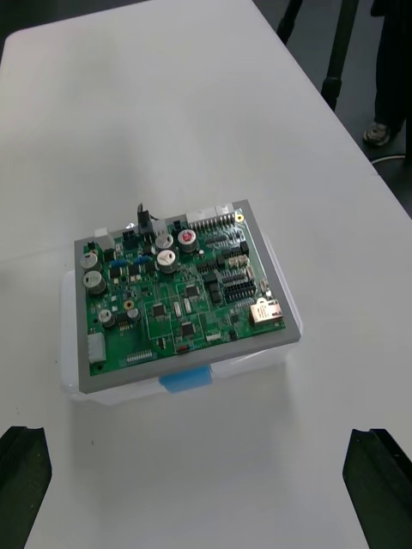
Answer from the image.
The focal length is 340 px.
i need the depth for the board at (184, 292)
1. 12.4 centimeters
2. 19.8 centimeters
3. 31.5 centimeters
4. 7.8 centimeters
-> 3
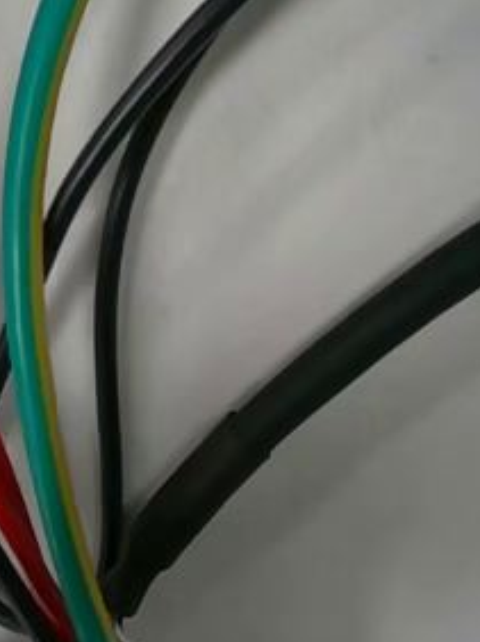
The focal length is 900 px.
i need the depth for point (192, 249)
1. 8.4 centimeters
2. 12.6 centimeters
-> 1
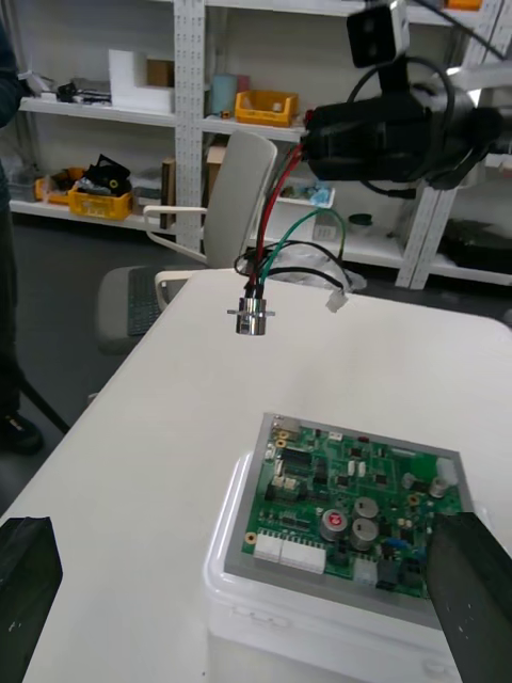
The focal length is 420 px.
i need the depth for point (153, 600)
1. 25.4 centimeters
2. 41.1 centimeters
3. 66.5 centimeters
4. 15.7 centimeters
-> 2
